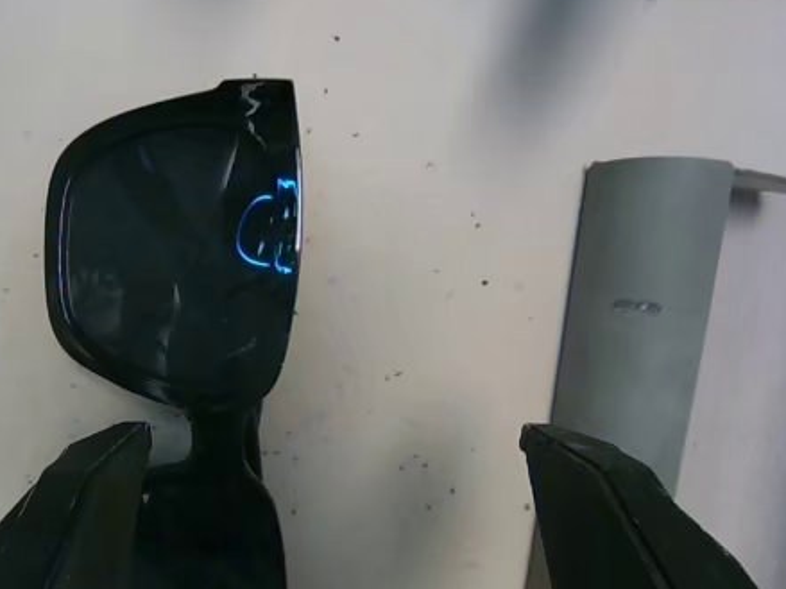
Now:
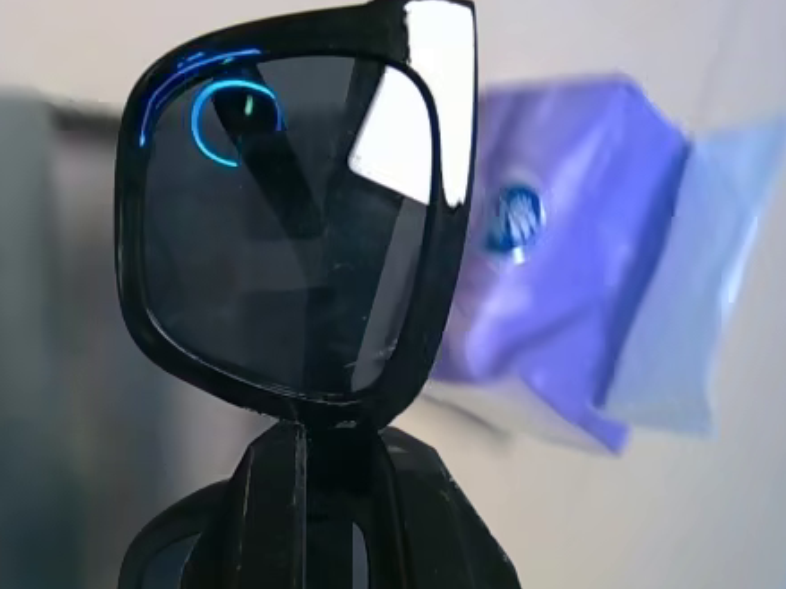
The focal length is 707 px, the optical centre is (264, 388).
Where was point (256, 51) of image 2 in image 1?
moved
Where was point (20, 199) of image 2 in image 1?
[693, 260]
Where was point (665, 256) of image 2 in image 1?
out of view
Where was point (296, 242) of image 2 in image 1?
moved
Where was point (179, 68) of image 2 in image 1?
moved
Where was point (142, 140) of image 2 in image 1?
moved
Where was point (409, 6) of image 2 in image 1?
moved
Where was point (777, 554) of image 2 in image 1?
out of view
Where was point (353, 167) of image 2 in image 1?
out of view
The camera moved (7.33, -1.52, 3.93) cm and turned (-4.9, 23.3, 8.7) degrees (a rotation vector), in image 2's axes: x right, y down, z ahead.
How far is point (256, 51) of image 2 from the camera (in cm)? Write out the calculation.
In image 1: it moved, so can't triangulate
Depth by eye ≈ 10.2 cm
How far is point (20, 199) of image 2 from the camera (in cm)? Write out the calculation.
In image 1: (693, 260)
Lens distortion: small
With the camera's turn undone = (693, 260) rotated by (4.9, -23.3, -8.7) degrees = (344, 181)
Disparity in x = 344 − 20 = 324 px
Pixels from centre = 344 − 264 = 80 px
Depth = (focal length × move right − pixels from centre × move ahead) ÷ disparity = (707 × 7.33 − 80 × 3.93) ÷ 324 = (5182.31 − 314.4) ÷ 324 = 4867.91 ÷ 324 = 15.0 cm
